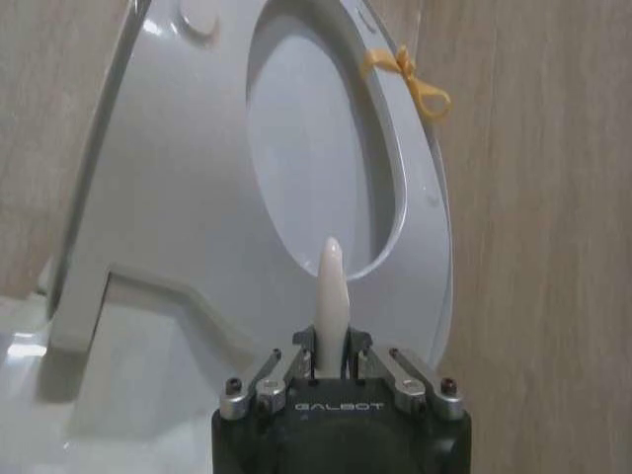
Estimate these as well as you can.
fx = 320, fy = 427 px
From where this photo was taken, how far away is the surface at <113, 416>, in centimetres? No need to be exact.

Around 21 cm.

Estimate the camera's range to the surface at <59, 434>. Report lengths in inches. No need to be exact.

Around 8 in.

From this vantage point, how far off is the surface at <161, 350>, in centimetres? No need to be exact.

Around 23 cm.

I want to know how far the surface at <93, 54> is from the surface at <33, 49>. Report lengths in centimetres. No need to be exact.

Around 7 cm.

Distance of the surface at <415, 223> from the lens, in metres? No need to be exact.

Around 0.35 m.

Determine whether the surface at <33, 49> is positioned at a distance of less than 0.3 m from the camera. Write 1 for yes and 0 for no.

0

